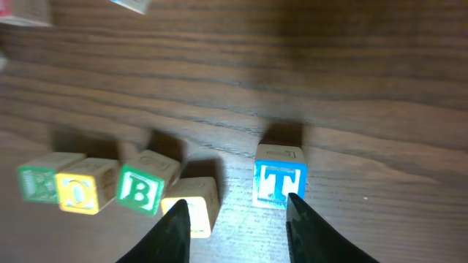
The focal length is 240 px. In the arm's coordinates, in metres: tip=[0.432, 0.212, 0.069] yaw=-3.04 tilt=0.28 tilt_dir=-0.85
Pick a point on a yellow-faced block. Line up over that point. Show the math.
Yellow-faced block: at (86, 181)
Going straight down, the gripper lands at: (250, 158)
Gap right in the image ≈ -0.109 m
Gap up in the image ≈ -0.014 m
Image right, in the arm's axes = (cos(yaw), sin(yaw)) = (cos(-3.04), sin(-3.04)) = (-0.995, -0.101)
Image up, in the arm's axes = (-sin(yaw), cos(yaw)) = (0.101, -0.995)
Move = gap right · image right + gap up · image up = -0.109 · (-0.995, -0.101) + (-0.014) · (0.101, -0.995) = (0.107, 0.025) m
New position = tip + move = (0.432, 0.212) + (0.107, 0.025) = (0.539, 0.237) m
Distance to move = √(0.107² + 0.025²) = 0.110 m
Lined up to begin with (within 0.02 m)? 0.110 ≥ 0.02, so no
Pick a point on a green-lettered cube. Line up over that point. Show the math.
Green-lettered cube: at (148, 172)
Going straight down, the gripper lands at: (250, 158)
Gap right in the image ≈ -0.064 m
Gap up in the image ≈ -0.005 m
Image right, in the arm's axes = (cos(yaw), sin(yaw)) = (cos(-3.04), sin(-3.04)) = (-0.995, -0.101)
Image up, in the arm's axes = (-sin(yaw), cos(yaw)) = (0.101, -0.995)
Move = gap right · image right + gap up · image up = -0.064 · (-0.995, -0.101) + (-0.005) · (0.101, -0.995) = (0.063, 0.011) m
New position = tip + move = (0.432, 0.212) + (0.063, 0.011) = (0.495, 0.223) m
Distance to move = √(0.063² + 0.011²) = 0.064 m
Lined up to begin with (within 0.02 m)? 0.064 ≥ 0.02, so no
